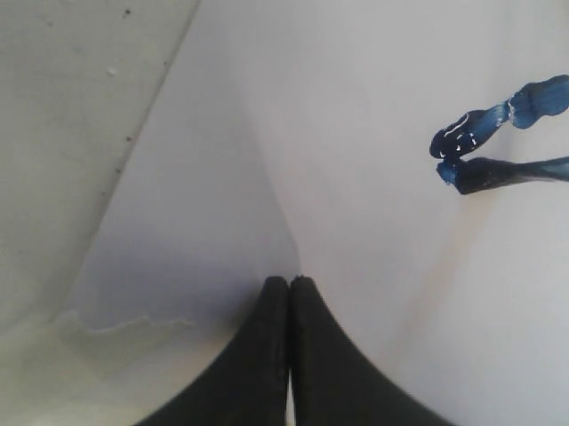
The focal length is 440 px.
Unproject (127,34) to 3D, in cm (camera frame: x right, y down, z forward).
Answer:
(-3.3, -3.4, 9.5)

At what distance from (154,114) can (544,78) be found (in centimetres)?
16.2

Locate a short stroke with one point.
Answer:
(498, 115)

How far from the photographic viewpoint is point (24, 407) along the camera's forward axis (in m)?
0.096

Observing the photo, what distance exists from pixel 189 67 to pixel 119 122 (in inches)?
0.82

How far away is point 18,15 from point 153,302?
0.068 m

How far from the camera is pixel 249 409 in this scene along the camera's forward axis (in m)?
0.062

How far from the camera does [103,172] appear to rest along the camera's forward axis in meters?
0.097

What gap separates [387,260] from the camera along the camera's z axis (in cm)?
15.0

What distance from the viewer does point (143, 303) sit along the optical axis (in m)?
0.106

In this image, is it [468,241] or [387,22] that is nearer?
[387,22]

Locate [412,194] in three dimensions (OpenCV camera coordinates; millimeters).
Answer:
(45, 0, 152)

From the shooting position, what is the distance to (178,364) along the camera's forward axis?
0.114 meters

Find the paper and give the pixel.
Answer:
(356, 134)

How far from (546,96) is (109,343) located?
188mm

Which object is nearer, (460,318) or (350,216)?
(350,216)

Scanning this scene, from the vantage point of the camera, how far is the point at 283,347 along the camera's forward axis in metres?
0.086

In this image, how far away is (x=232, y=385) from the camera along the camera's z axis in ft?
0.227

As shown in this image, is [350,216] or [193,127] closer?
[193,127]
